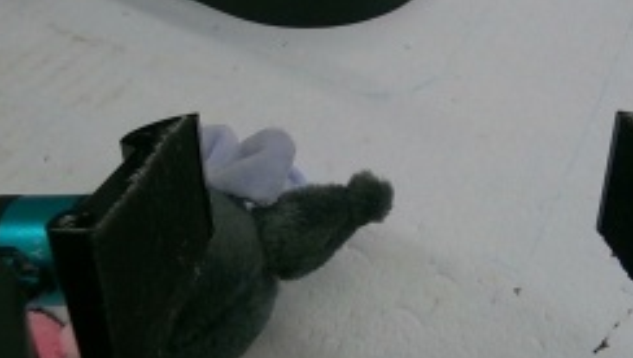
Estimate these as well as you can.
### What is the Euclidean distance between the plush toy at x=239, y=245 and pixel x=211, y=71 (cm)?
14.3cm

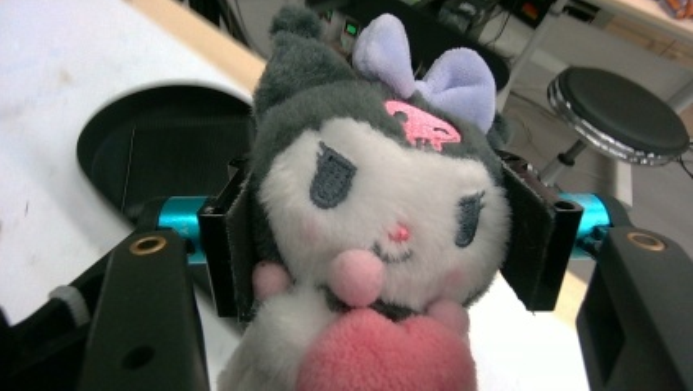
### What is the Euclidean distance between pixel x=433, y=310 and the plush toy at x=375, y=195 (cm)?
2.8cm

